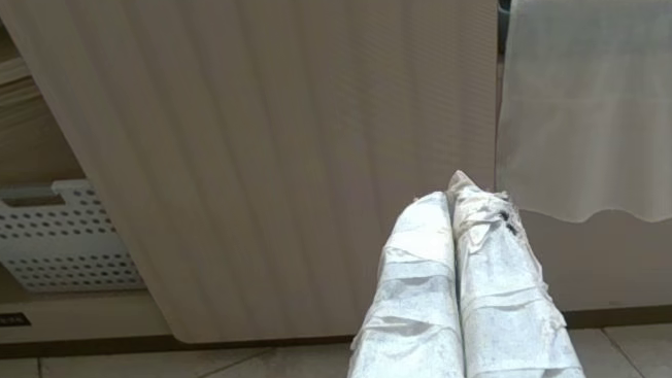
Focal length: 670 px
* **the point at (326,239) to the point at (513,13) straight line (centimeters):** 31.0
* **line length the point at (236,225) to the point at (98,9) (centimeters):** 25.6
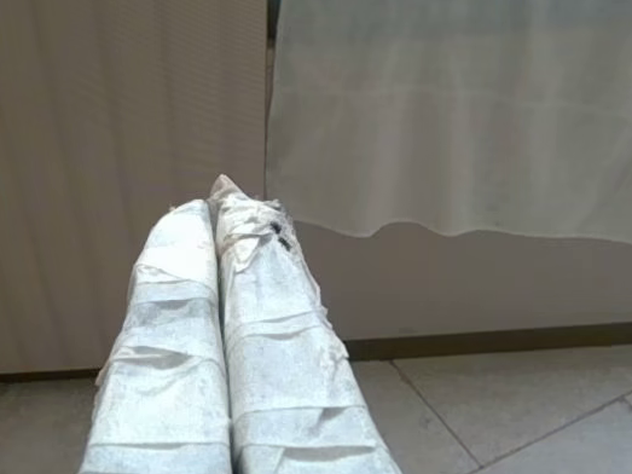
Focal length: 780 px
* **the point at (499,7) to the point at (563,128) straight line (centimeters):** 13.1
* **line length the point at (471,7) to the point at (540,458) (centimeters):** 45.8
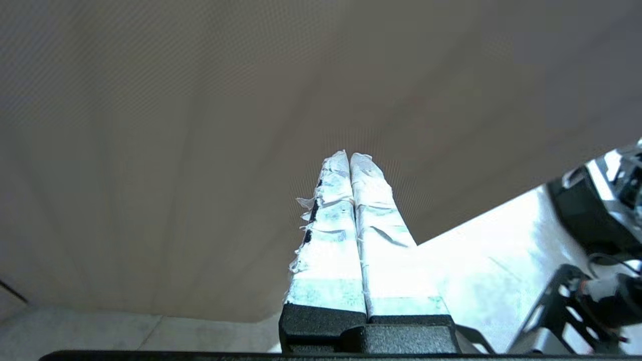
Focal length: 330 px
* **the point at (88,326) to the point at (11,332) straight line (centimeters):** 11.1
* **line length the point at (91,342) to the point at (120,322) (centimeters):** 5.5
